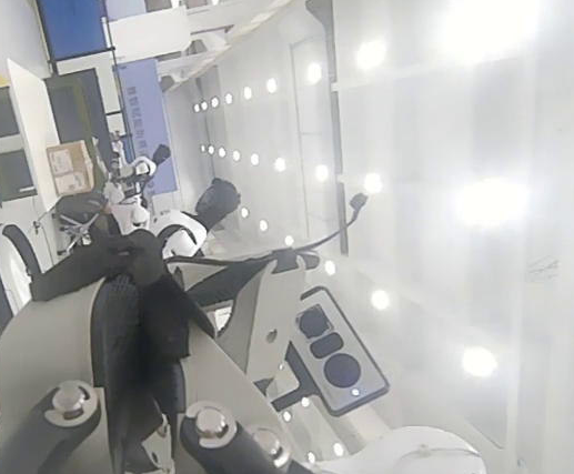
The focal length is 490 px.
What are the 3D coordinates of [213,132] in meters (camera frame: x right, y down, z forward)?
(-1.069, -1.357, 6.803)

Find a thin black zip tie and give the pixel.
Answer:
(123,447)

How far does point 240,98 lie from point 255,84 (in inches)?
10.23

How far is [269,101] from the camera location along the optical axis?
6987 mm

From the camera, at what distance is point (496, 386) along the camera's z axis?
5074 millimetres

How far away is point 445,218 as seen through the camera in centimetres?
539.6

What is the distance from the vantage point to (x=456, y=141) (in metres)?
5.186

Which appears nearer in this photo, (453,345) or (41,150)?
(41,150)

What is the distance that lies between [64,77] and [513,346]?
428.4 cm

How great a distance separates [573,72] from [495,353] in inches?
91.32

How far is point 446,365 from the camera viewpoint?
218.60 inches

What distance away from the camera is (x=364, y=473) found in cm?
51.6

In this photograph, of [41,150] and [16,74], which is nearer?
[16,74]

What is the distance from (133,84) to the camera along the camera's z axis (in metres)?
5.968

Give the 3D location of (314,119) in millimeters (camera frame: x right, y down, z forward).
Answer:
(216, -1441, 6878)

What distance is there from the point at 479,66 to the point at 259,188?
2.907 m

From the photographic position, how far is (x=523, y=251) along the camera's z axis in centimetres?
474.4
